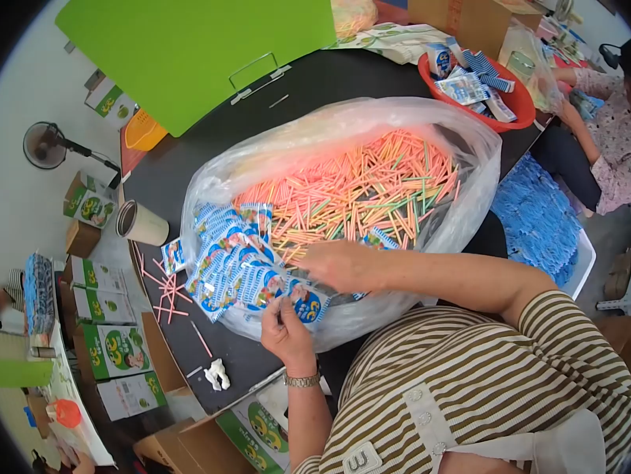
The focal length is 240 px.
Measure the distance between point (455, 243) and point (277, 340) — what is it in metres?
0.294

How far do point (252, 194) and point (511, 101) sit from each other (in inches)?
25.48

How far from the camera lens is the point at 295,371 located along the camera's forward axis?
1.035ft

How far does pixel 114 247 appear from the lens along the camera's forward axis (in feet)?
4.754

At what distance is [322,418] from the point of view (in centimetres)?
29.0

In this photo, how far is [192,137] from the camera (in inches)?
24.56

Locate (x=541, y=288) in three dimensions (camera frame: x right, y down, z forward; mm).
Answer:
(280, 61, 196)

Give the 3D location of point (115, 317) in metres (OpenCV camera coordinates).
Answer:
(-1.220, 0.467, 1.023)

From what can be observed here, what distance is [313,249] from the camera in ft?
1.059

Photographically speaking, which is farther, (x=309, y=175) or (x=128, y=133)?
(x=128, y=133)

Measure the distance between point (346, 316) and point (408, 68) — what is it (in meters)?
0.656

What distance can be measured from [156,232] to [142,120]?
523 millimetres

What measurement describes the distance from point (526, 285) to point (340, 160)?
378 mm

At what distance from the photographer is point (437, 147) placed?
1.380 ft

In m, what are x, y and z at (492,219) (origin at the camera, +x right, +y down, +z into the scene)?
(0.406, -0.043, 0.448)

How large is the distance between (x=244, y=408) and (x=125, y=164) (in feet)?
3.291

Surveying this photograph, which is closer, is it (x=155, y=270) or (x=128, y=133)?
(x=155, y=270)

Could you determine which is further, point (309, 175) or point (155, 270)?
point (155, 270)

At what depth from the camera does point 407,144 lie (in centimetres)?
43.0

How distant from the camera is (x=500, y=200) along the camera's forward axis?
0.525m

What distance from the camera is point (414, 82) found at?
53.2 cm
